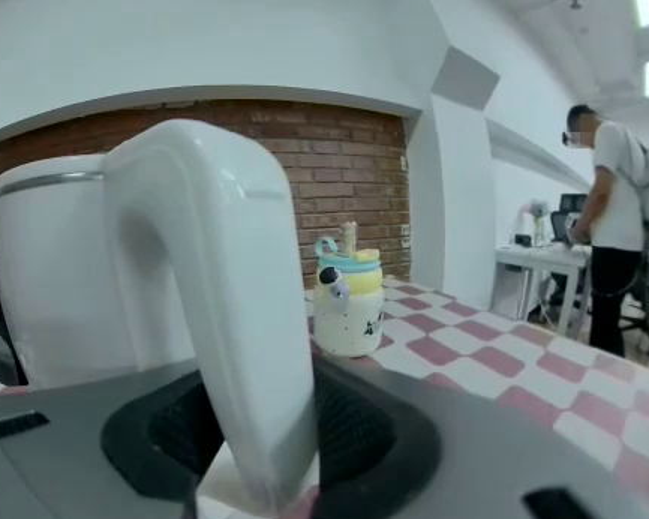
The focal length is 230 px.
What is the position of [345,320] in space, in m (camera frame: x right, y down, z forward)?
(0.033, 0.092, 0.345)

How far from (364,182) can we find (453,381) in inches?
31.84

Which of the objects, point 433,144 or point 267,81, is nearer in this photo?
point 267,81

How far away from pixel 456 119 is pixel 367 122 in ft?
1.291

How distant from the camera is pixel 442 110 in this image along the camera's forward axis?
833 mm

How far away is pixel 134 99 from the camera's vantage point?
0.457 m

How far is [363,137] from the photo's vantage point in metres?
0.909

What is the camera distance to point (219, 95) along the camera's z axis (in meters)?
0.589

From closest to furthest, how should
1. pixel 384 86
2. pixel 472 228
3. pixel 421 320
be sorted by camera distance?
pixel 421 320
pixel 384 86
pixel 472 228

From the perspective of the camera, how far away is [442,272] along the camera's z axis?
92.2 centimetres

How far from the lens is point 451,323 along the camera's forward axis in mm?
461

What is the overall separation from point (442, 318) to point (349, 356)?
0.834ft

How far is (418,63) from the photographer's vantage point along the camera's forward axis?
78.3cm

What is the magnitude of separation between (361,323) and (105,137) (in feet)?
3.204

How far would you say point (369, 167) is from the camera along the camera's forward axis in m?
0.937

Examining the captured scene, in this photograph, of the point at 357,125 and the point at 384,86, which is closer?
the point at 384,86

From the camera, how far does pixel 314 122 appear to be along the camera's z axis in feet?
2.663

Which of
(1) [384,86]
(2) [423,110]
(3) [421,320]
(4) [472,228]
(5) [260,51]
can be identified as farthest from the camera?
(4) [472,228]

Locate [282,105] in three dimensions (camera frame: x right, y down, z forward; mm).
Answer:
(-135, -587, 751)

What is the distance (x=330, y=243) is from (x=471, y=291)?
0.902 metres

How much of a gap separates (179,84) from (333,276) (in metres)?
0.725

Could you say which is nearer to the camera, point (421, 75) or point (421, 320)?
point (421, 320)

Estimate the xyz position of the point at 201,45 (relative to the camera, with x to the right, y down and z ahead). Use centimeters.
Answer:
(-35.3, -70.0, 48.3)
